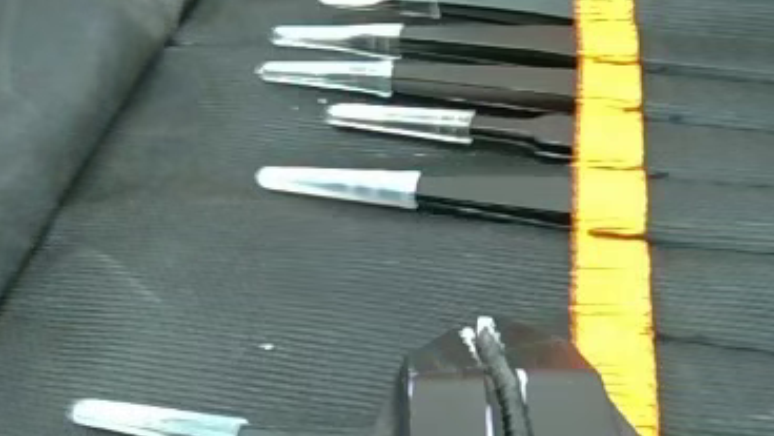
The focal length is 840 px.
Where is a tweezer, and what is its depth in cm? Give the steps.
Location: (537, 89)
Edge pixels: (257, 73), (574, 91)
Size in the image = sqrt((574 - 257)**2 + (91 - 73)**2) = 318 px
Real size ~ 5.8 cm
Distance = focal length * real size / size in the image = 840 * 5.8 / 318 = 15.3 cm
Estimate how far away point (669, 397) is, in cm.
10.4
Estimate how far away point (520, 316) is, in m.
0.12
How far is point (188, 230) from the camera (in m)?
0.13
